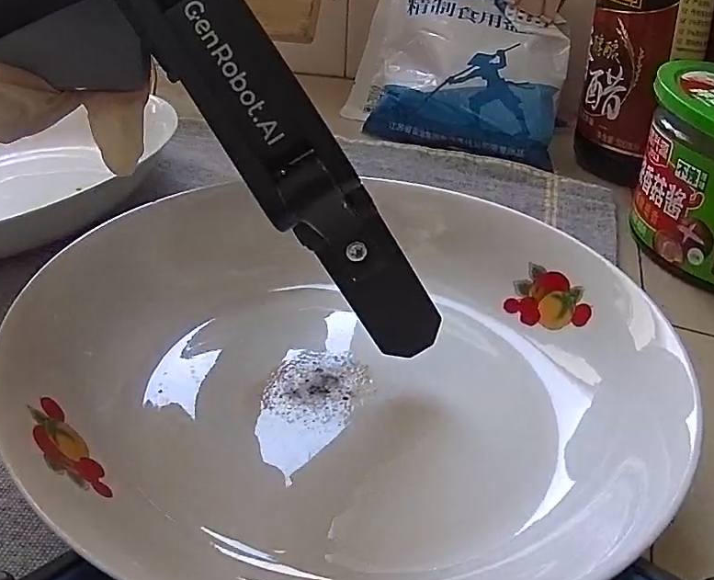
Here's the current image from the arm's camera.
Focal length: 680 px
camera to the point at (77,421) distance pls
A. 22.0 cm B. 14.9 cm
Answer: B. 14.9 cm
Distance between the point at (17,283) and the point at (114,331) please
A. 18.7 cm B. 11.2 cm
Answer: B. 11.2 cm
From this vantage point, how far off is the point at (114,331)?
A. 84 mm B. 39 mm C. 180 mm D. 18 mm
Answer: C. 180 mm
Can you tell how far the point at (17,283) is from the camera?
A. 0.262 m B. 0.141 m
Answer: A. 0.262 m
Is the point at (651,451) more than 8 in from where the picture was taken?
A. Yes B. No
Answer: B. No
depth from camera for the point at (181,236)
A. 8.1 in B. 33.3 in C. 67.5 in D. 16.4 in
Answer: A. 8.1 in
